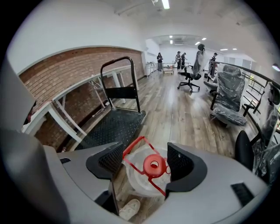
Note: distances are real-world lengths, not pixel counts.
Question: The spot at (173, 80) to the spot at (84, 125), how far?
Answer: 3.24 m

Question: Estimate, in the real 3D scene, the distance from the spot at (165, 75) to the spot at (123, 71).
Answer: 2.50 m

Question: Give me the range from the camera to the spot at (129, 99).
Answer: 1.59 m

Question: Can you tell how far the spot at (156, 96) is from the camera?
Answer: 1.52 m

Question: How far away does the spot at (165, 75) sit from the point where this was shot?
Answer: 3.43 m

